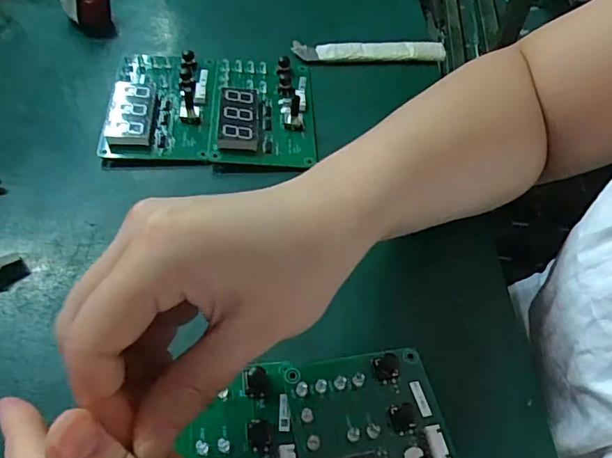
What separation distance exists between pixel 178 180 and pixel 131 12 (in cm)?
21.7

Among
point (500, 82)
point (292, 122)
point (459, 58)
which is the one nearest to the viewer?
point (500, 82)

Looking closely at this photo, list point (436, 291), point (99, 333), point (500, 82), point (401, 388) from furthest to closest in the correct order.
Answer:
1. point (436, 291)
2. point (500, 82)
3. point (401, 388)
4. point (99, 333)

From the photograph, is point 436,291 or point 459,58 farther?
point 459,58

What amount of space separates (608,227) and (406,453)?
149 millimetres

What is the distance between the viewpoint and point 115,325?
15.8 centimetres

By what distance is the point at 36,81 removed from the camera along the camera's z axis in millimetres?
396

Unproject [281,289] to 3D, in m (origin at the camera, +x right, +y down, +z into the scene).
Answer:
(-0.009, 0.022, 0.177)

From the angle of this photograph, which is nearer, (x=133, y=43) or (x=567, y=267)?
(x=567, y=267)

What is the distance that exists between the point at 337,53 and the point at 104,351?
351mm

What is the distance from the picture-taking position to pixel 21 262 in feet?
0.960

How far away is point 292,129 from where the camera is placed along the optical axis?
37.4 cm

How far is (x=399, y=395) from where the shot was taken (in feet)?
0.845

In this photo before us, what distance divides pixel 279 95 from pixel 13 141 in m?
0.200

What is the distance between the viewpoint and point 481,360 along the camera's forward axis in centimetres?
32.7

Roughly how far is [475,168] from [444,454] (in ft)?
0.486

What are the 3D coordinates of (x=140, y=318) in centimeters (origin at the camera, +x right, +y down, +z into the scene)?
(-5.3, 2.9, 16.0)

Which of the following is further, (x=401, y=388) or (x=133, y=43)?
(x=133, y=43)

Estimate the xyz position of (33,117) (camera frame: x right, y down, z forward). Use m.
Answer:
(-0.207, -0.085, 0.378)

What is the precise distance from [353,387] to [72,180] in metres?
0.230

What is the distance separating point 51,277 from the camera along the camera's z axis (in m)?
0.292

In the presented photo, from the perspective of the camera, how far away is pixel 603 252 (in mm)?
246

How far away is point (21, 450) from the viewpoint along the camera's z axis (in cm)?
16.5
